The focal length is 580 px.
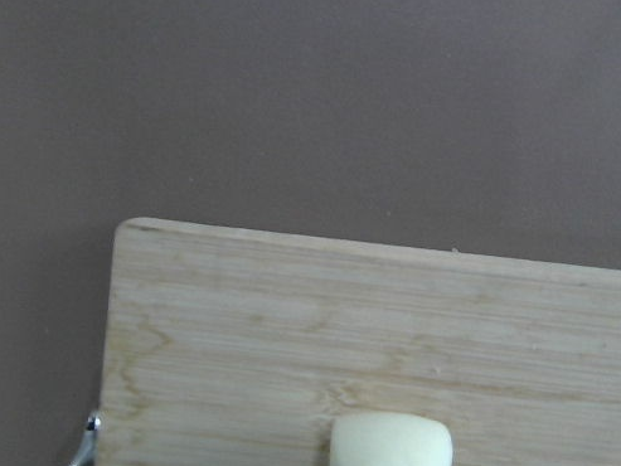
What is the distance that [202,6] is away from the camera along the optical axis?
19.1 cm

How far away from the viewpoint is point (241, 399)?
18.2 centimetres

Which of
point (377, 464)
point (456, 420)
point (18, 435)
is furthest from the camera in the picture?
point (18, 435)

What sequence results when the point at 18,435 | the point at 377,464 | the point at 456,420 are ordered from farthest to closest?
the point at 18,435, the point at 456,420, the point at 377,464

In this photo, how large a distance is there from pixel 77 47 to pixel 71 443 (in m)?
0.134

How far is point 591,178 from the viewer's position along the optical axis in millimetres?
191

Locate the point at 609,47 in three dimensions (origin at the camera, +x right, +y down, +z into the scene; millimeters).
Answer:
(99, -62, 187)

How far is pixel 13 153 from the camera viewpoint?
198 mm

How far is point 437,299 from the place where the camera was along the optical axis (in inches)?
6.95

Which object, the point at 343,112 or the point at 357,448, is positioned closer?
the point at 357,448

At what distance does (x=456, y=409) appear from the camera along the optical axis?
7.05 inches

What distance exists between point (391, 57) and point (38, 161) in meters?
0.122

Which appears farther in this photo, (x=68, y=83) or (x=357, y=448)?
(x=68, y=83)

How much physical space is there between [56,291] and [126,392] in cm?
4.5

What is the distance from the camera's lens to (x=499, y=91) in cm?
18.9

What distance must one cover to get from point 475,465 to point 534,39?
138 mm

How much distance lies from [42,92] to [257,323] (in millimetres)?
105

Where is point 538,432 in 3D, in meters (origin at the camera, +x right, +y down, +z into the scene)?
(0.070, 0.062, 0.179)

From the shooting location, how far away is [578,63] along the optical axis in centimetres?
18.7

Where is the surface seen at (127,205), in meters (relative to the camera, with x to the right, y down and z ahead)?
(-0.061, -0.009, 0.198)

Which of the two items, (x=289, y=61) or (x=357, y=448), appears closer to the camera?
(x=357, y=448)

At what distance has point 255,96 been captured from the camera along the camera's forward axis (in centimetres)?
19.3

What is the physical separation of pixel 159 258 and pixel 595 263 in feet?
0.466
